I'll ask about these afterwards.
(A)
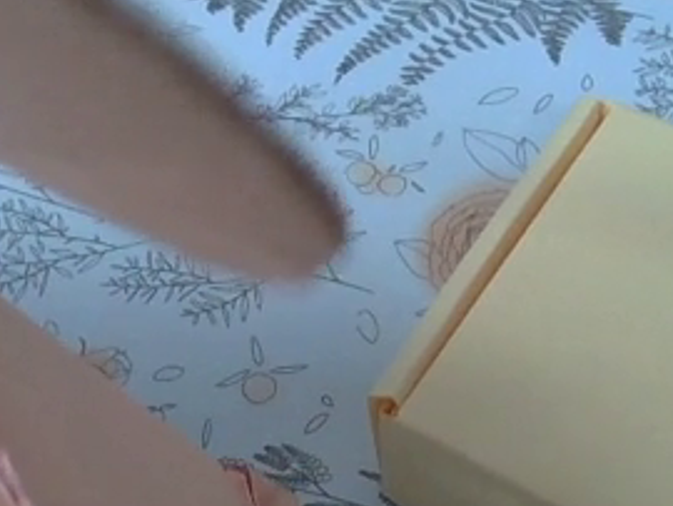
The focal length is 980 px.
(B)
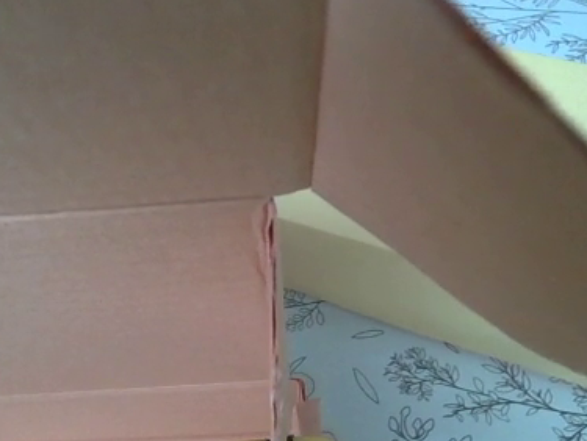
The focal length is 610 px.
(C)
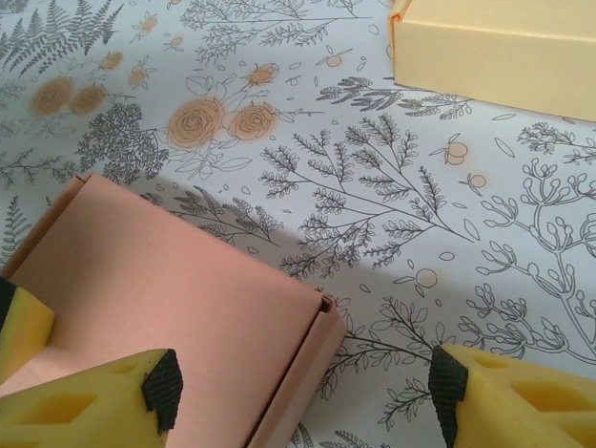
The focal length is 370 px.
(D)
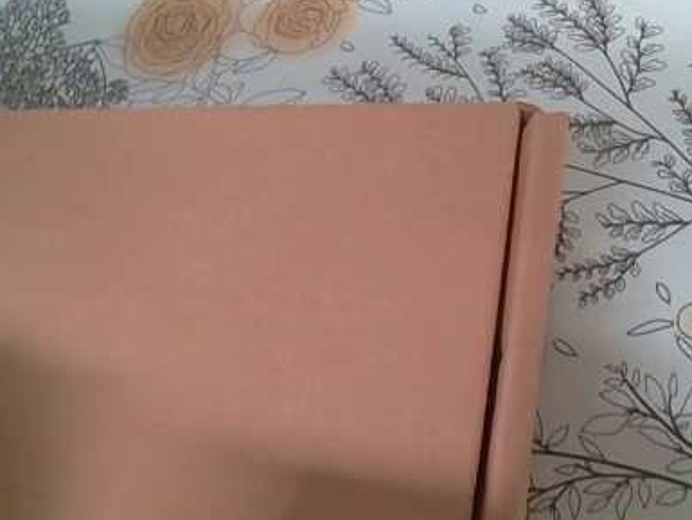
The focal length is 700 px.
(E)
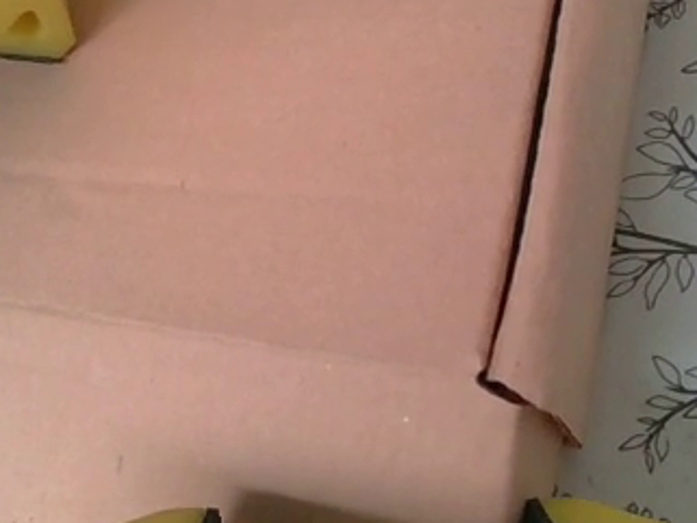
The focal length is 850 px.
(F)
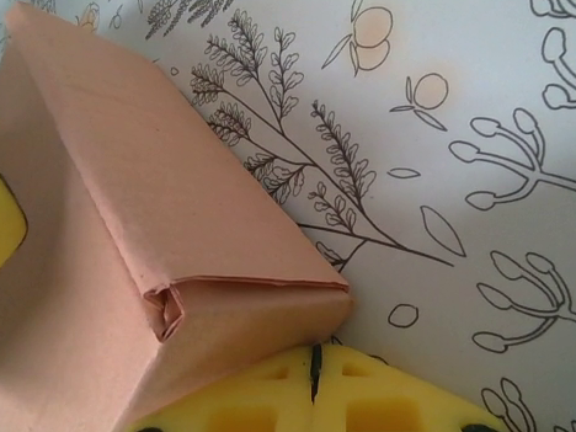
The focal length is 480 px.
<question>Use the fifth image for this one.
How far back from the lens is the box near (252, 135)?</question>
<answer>approx. 4.2 inches</answer>
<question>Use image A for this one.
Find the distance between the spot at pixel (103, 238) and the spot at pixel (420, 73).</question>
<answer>approx. 4.4 inches</answer>
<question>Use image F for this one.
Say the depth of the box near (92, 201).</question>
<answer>approx. 3.0 inches</answer>
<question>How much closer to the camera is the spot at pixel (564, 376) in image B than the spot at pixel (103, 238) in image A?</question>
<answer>3.7 inches</answer>
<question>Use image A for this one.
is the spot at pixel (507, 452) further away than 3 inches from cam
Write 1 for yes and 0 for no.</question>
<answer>1</answer>
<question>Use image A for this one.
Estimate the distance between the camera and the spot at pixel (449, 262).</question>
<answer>approx. 10.9 inches</answer>
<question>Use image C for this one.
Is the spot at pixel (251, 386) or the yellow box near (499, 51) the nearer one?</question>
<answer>the spot at pixel (251, 386)</answer>
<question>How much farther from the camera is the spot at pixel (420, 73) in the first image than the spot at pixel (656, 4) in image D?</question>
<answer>5.6 inches</answer>
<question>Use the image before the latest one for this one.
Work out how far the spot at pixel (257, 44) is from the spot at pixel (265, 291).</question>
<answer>approx. 1.3 inches</answer>
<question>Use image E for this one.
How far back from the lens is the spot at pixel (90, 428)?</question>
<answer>approx. 4.2 inches</answer>
